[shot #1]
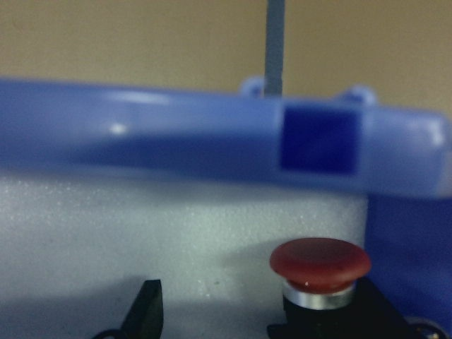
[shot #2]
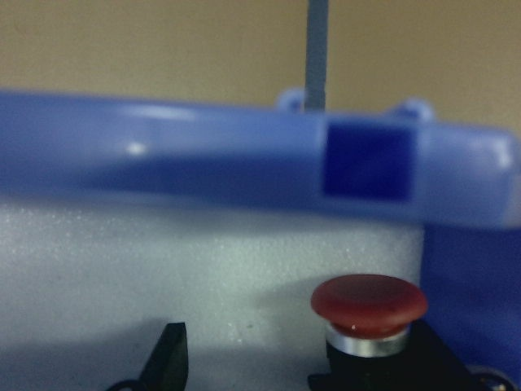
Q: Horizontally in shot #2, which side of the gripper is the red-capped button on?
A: Right
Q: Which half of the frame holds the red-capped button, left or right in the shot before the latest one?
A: Right
